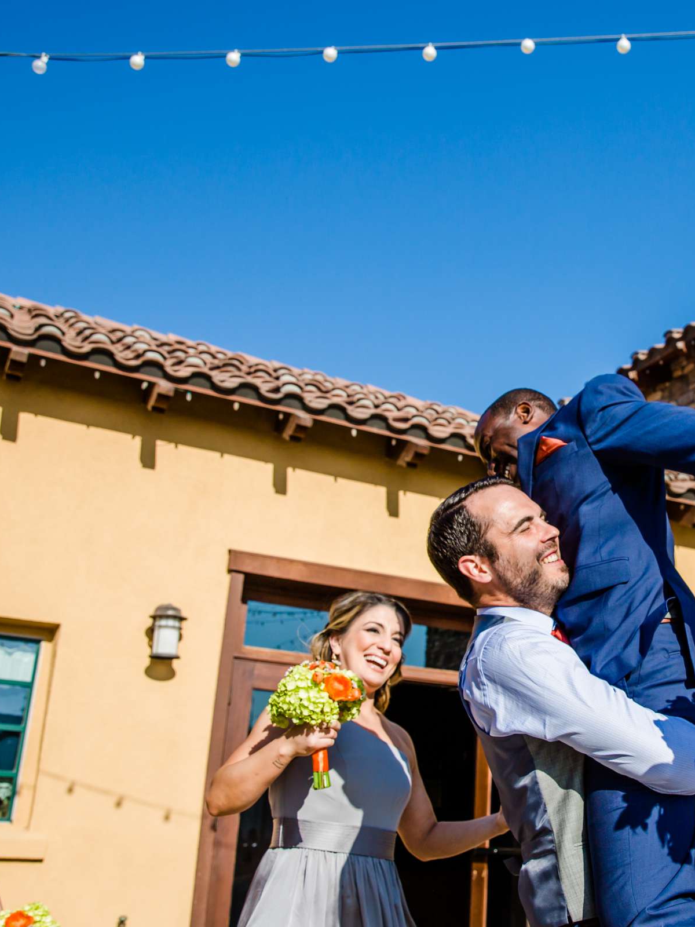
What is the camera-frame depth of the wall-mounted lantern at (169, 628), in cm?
574.2
